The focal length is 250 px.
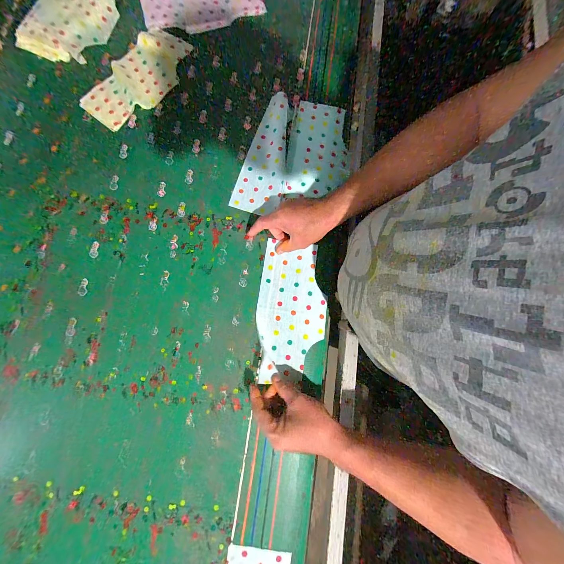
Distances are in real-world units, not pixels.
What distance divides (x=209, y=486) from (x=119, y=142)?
2.358 ft

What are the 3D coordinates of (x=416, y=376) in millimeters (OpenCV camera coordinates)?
(147, 102, 267)

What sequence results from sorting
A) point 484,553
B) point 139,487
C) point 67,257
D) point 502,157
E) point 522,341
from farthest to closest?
1. point 67,257
2. point 139,487
3. point 484,553
4. point 502,157
5. point 522,341

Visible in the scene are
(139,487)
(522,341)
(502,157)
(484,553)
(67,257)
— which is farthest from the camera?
(67,257)

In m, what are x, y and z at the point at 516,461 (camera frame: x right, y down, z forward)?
(0.179, 0.137, 0.188)

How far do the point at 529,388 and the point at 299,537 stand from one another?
0.466m

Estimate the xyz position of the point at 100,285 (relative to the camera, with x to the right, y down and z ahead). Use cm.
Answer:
(-35.8, 0.7, 48.5)

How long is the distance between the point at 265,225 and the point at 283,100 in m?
0.321

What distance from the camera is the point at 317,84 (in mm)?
685

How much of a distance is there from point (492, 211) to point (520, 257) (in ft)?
0.161

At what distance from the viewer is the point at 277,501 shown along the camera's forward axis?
0.423m

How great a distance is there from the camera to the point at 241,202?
0.521 meters

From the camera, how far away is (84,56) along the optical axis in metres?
0.592

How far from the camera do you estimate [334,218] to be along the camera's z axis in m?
0.417

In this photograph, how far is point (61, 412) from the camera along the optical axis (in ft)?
1.427

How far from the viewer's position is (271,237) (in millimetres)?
504

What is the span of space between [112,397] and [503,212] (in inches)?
23.73

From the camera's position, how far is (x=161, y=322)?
0.473 m

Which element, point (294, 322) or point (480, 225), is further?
point (294, 322)

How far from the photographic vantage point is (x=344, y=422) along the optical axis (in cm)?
37.8

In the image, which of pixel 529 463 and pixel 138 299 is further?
pixel 138 299

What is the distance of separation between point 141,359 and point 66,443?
0.181 meters

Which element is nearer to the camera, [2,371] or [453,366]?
[453,366]
